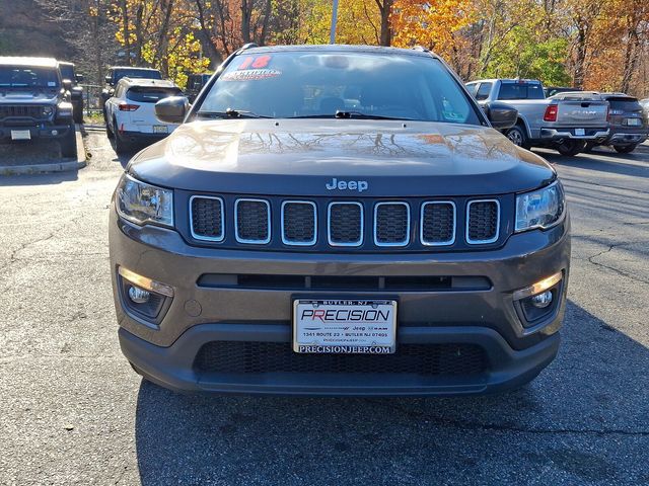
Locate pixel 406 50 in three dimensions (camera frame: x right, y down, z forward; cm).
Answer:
(60, -141, 432)

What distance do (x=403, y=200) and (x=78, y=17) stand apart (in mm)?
32122

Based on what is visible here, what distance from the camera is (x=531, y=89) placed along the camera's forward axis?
609 inches

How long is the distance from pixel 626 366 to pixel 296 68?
2.65 m

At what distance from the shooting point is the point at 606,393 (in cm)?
301

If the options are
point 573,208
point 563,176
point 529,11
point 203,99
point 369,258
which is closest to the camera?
point 369,258

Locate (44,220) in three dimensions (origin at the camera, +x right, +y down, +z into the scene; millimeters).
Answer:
(-3118, -254, 6562)

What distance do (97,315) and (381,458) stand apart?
2.25m

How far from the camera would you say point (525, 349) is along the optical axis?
2.32m

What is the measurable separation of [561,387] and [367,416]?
42.2 inches

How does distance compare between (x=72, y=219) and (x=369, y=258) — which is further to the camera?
(x=72, y=219)

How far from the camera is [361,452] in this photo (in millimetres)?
2490

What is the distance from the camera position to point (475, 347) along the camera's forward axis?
2.26 m

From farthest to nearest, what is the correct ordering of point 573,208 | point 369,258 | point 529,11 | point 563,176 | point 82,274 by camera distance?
point 529,11 → point 563,176 → point 573,208 → point 82,274 → point 369,258

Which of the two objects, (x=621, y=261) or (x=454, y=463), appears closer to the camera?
(x=454, y=463)

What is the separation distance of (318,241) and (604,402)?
1788mm

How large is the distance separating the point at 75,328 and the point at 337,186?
89.5 inches

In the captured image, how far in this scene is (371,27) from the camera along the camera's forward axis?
30.3 meters

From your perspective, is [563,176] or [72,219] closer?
[72,219]

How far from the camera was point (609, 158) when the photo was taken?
15078 millimetres

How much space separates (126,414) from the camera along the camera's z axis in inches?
107

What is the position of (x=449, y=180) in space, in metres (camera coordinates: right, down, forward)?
(0.47, -0.23, 2.21)

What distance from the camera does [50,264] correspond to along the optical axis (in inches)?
192
